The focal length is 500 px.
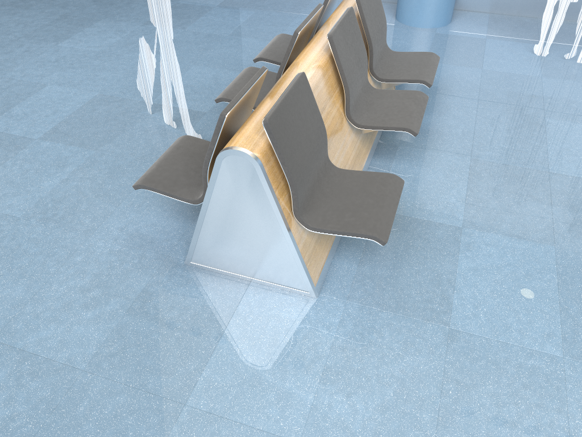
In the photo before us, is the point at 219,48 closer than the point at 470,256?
No

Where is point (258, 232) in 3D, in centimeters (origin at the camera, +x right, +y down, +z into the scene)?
(-15, 6, 233)

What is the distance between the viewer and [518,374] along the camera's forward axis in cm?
216

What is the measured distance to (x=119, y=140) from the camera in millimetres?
3583

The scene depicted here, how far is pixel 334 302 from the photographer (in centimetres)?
246

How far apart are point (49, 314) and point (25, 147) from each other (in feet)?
5.35

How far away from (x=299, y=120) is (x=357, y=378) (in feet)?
3.79

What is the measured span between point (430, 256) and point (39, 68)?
3.82 m

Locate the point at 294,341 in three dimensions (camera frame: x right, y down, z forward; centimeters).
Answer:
(2, 56, 229)

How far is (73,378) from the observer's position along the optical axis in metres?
2.16

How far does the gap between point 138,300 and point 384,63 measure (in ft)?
7.80

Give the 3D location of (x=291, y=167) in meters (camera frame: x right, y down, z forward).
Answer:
(0.00, -0.22, 2.17)

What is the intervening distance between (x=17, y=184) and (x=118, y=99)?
1.19m

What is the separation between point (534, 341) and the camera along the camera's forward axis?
2.29 meters

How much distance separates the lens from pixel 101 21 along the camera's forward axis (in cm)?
537

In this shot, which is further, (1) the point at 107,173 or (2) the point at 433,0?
(2) the point at 433,0

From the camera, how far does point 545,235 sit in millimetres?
2823

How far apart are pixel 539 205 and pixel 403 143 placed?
981 mm

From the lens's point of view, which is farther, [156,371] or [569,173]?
[569,173]

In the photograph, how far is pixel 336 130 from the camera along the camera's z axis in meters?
2.86

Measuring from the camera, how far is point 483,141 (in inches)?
140

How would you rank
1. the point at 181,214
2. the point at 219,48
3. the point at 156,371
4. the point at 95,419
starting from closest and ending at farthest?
the point at 95,419 < the point at 156,371 < the point at 181,214 < the point at 219,48

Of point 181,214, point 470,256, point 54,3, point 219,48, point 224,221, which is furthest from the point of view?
point 54,3
